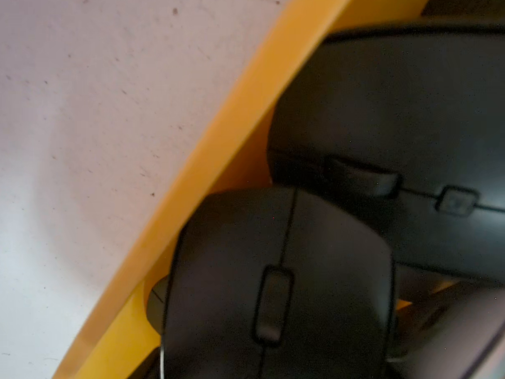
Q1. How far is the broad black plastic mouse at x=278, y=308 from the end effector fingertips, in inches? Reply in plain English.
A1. Straight-line range from the fingertips to the broad black plastic mouse at x=278, y=308: 1.5in.

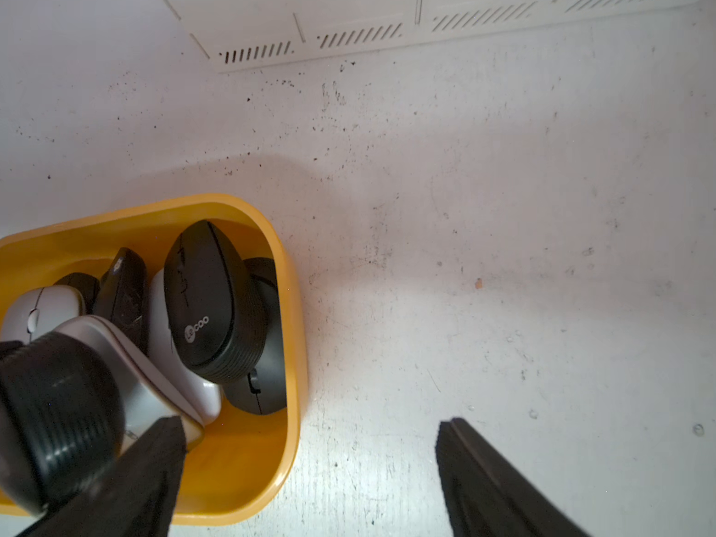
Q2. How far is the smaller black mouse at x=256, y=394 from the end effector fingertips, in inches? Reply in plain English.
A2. Straight-line range from the fingertips to the smaller black mouse at x=256, y=394: 4.7in.

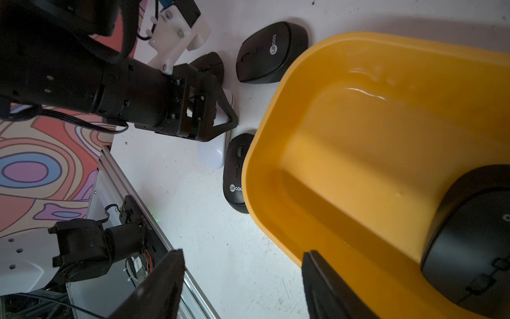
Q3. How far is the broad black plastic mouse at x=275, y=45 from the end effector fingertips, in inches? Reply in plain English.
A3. Straight-line range from the fingertips to the broad black plastic mouse at x=275, y=45: 8.2in.

